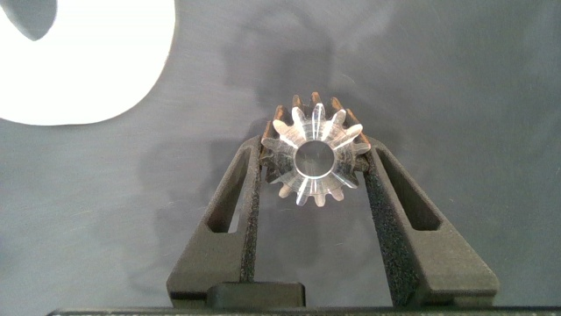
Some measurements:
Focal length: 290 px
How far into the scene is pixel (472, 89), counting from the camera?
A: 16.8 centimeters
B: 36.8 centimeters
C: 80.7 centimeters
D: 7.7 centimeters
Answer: A: 16.8 centimeters
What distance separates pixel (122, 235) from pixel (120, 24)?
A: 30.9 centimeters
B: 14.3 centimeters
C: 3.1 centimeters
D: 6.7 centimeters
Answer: B: 14.3 centimeters
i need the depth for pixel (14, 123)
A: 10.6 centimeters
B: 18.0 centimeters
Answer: B: 18.0 centimeters
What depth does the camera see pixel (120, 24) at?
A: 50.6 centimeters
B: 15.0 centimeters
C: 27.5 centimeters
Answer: B: 15.0 centimeters
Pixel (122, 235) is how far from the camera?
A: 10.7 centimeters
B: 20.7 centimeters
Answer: B: 20.7 centimeters
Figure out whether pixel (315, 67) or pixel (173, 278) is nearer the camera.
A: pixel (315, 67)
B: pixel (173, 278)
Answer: B: pixel (173, 278)
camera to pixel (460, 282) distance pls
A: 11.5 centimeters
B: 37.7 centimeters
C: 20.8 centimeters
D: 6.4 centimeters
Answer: D: 6.4 centimeters
